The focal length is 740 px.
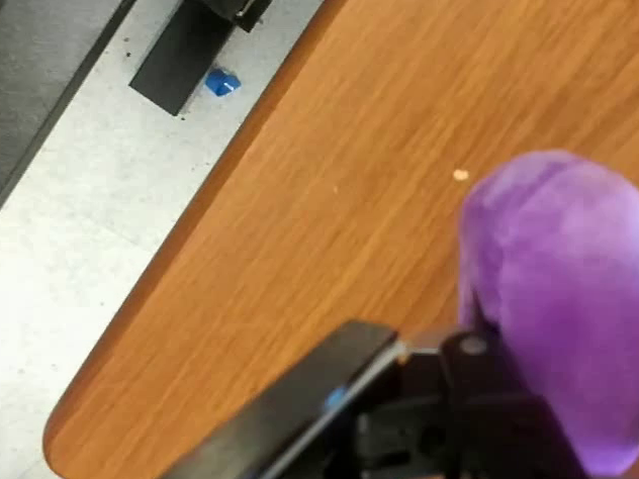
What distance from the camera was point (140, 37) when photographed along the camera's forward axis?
94.1 centimetres

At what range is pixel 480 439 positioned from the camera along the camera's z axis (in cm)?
9.6

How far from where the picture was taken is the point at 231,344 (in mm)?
295

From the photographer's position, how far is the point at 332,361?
11.9cm

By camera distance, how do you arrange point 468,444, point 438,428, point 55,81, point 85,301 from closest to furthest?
1. point 468,444
2. point 438,428
3. point 55,81
4. point 85,301

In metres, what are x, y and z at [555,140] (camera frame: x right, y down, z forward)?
(0.090, -0.038, 0.275)

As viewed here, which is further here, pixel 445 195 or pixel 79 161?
pixel 79 161

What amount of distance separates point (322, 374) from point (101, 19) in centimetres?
24.9

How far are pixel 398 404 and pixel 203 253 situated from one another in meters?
0.185

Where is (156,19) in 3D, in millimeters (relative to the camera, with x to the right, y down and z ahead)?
(-194, -267, 936)

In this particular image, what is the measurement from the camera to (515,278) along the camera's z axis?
0.132 meters

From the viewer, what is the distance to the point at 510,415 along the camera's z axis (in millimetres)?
98

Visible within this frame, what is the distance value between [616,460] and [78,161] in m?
0.935

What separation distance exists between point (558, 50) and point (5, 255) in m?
0.887

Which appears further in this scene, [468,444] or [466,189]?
[466,189]

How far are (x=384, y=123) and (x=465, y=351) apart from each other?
0.165 meters

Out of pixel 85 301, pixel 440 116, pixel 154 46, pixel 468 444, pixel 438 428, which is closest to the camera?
pixel 468 444

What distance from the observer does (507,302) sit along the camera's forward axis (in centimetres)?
13.1

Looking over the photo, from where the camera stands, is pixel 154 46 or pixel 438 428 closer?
pixel 438 428

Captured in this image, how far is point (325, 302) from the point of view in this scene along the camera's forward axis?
0.291m

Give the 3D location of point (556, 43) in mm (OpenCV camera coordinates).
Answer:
(89, -74, 269)

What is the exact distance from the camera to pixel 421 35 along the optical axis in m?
0.269

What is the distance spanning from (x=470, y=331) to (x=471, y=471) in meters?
0.036
